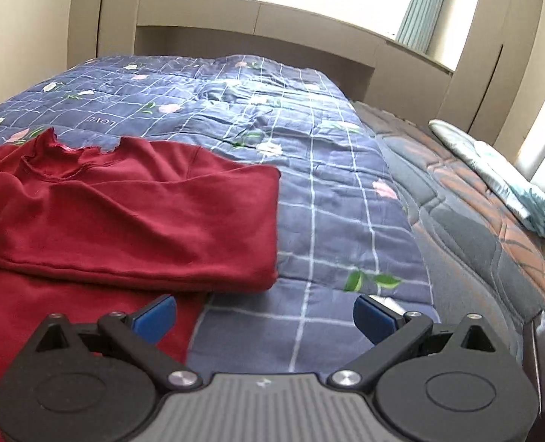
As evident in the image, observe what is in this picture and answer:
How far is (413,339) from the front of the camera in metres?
0.07

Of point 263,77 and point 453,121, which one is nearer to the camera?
point 263,77

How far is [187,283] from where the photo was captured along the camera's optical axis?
177mm

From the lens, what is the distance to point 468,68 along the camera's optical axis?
117.8 centimetres

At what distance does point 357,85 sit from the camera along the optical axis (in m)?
1.54

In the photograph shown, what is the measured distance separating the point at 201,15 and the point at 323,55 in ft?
2.86

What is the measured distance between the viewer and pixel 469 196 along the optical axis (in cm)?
58.9

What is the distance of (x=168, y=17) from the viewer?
3.825 ft

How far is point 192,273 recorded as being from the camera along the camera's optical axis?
179mm

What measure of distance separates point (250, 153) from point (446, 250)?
0.33 meters

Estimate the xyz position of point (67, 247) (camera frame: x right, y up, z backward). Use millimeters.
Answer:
(-161, -19, -176)

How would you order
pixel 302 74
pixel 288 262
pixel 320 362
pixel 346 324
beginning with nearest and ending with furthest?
pixel 320 362
pixel 346 324
pixel 288 262
pixel 302 74

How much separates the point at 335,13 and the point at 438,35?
743mm

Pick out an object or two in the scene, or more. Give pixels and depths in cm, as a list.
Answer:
- pale floral pillow (503, 180): 68.0 cm
- shirt (131, 210): 21.5 cm
- dark patterned blanket (469, 214): 50.9 cm
- quilt (319, 195): 32.6 cm
- headboard (255, 41): 158.8 cm

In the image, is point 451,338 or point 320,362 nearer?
point 451,338

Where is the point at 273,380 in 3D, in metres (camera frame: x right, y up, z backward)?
(0.000, -0.036, -0.056)

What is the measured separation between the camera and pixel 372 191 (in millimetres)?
355

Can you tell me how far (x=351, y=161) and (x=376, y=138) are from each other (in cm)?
36.2
